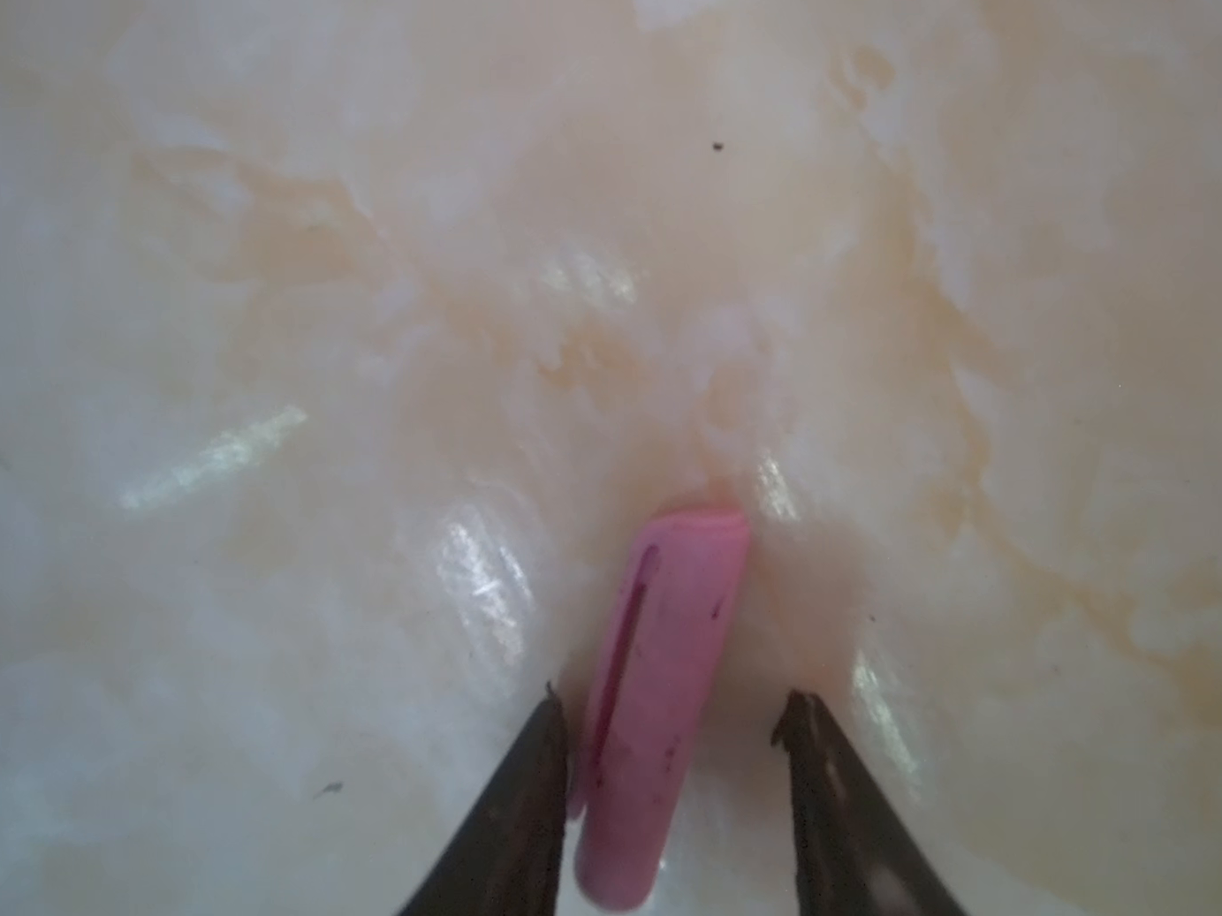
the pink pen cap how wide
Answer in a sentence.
I'd estimate 0.7 in.
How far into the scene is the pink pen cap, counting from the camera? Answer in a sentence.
It's about 3.4 in away.
